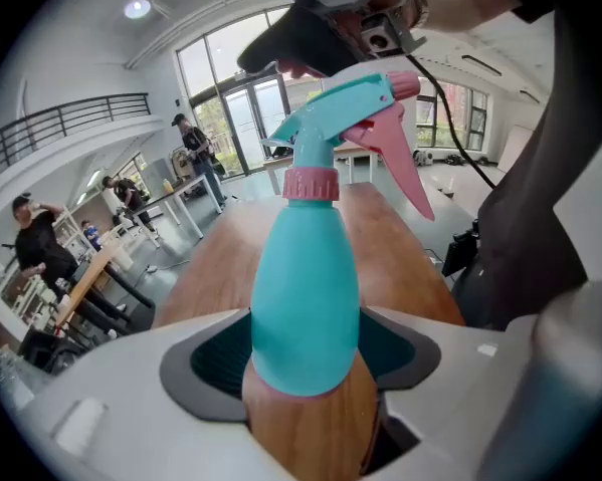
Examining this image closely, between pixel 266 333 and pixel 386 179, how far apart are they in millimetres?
3131

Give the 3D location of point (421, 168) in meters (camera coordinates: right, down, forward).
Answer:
(2.803, -1.671, 2.751)

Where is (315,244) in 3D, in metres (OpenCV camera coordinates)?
(0.008, 0.002, 0.088)

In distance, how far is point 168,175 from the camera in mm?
3457

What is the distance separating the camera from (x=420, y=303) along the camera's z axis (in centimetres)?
18.9

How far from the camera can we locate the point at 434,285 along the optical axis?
0.661ft

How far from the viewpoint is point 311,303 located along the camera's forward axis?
8.5 cm

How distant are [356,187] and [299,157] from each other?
50.5 cm

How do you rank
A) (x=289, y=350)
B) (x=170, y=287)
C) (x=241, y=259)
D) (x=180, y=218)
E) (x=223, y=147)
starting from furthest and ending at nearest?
1. (x=223, y=147)
2. (x=180, y=218)
3. (x=170, y=287)
4. (x=241, y=259)
5. (x=289, y=350)

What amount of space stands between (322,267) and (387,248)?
10.24 inches

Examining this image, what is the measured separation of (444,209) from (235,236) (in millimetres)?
2417

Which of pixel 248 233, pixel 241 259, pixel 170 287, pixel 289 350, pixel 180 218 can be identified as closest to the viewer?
pixel 289 350

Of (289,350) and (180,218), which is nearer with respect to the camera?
(289,350)

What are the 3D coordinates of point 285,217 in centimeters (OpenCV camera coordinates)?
(-0.9, -1.4, 9.4)

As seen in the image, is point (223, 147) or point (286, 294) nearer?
point (286, 294)

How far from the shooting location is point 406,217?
1.577 metres

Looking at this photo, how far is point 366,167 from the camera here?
2.943 meters

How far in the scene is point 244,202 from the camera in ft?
2.093

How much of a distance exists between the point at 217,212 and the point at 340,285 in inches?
116.85

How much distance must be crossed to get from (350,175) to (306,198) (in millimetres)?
2265

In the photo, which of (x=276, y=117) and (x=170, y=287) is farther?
(x=276, y=117)

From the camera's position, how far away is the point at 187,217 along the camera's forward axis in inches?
66.77

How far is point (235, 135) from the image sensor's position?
11.137ft
